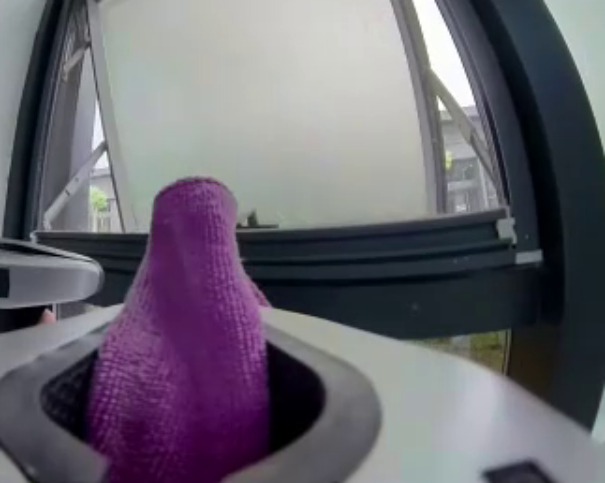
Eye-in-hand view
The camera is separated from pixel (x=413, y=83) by 0.529 m.
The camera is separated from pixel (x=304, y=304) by 0.360 m.
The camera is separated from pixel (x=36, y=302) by 0.130 m.
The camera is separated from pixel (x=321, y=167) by 0.596 m.
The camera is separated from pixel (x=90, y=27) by 0.473 m.
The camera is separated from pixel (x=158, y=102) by 0.587 m.
